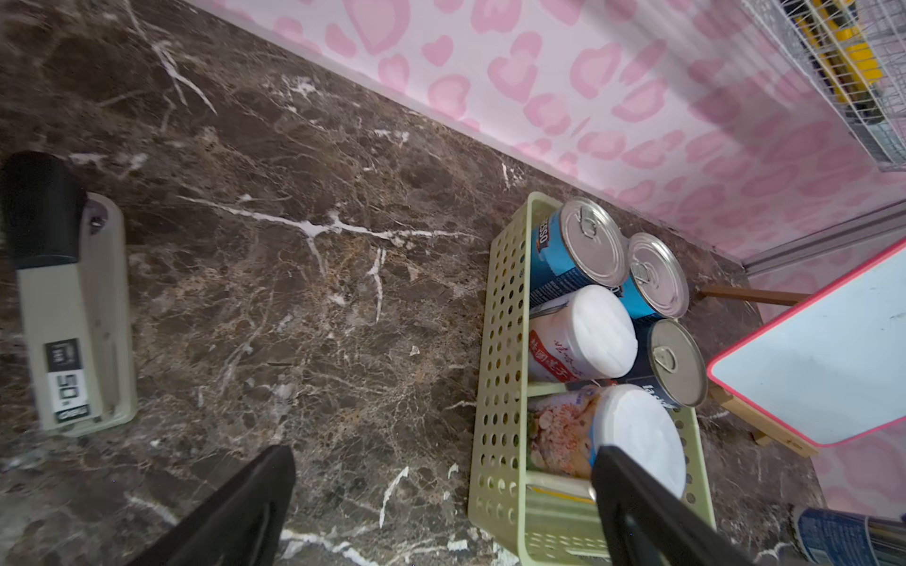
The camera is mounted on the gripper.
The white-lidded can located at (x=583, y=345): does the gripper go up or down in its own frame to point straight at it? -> Down.
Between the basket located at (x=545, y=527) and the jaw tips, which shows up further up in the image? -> The jaw tips.
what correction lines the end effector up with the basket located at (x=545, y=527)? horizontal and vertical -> Right 9.6 cm, then down 23.4 cm.
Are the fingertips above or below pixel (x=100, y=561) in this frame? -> Above.
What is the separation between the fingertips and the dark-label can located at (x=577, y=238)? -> ~23.6 cm.
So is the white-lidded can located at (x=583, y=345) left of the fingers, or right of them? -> Right.
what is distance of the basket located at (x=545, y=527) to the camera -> ~29.3 cm.
